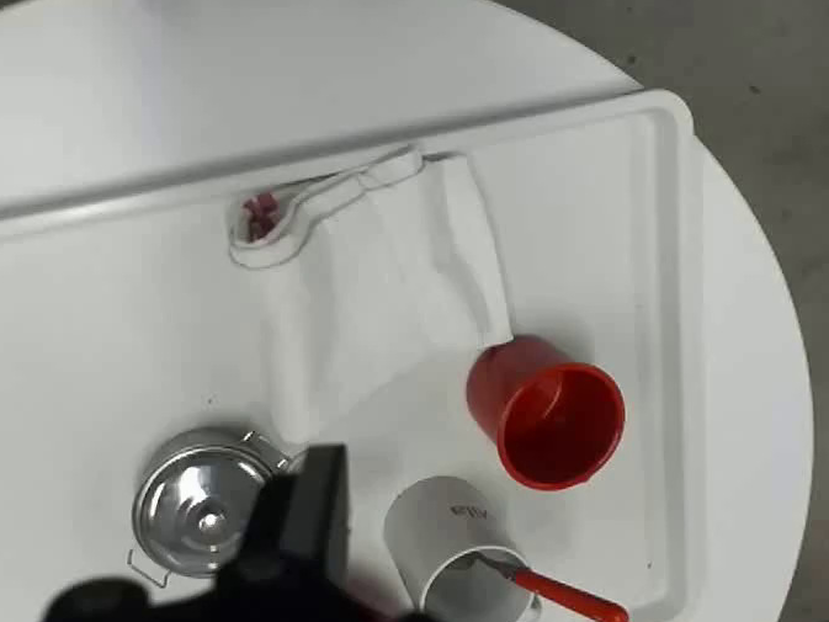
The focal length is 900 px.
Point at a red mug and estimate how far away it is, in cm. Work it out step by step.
Pixel: (557, 410)
Edges: (468, 378), (612, 452)
Size in pixels = √((612 − 468)² + (452 − 378)²) = 162 px
True size ≈ 11.3 cm
Depth = focal length × true size / size in pixels = 900 × 11.3 / 162 = 62.8 cm
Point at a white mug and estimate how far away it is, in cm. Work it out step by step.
Pixel: (442, 527)
Edges: (408, 591), (500, 530)
Size in pixels = √((500 − 408)² + (591 − 530)²) = 110 px
True size ≈ 7.8 cm
Depth = focal length × true size / size in pixels = 900 × 7.8 / 110 = 63.8 cm
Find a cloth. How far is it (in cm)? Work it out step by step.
Pixel: (371, 265)
Edges: (263, 325), (495, 252)
Size in pixels = √((495 − 263)² + (325 − 252)²) = 243 px
True size ≈ 16.5 cm
Depth = focal length × true size / size in pixels = 900 × 16.5 / 243 = 61.1 cm
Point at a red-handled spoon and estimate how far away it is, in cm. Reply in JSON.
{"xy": [573, 597], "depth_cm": 60.3}
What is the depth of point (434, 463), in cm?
67.0
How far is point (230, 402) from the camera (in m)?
0.609
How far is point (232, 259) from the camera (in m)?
0.576
